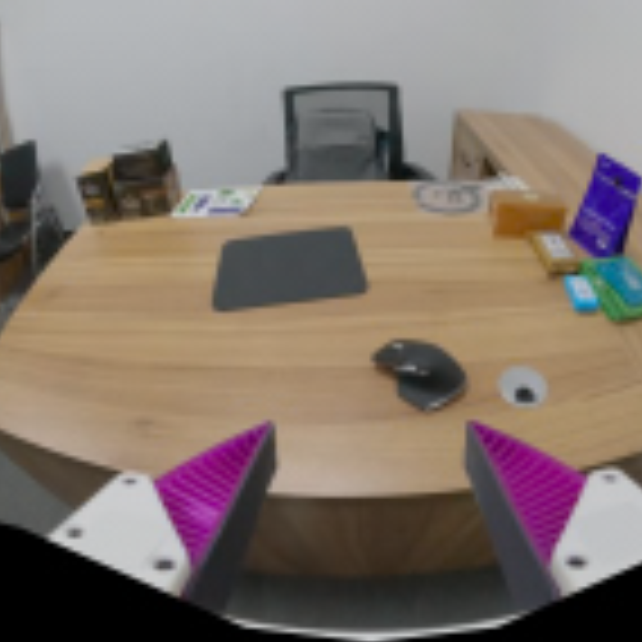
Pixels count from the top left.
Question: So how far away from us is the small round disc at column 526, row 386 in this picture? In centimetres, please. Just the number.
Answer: 46.6

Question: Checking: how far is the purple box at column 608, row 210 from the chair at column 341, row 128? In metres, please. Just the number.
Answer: 0.894

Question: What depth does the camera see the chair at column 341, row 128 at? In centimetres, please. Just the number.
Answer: 120.5

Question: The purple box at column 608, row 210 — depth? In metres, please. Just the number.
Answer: 0.597

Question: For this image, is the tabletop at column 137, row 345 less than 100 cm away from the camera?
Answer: yep

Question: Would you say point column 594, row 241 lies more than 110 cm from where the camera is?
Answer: nope

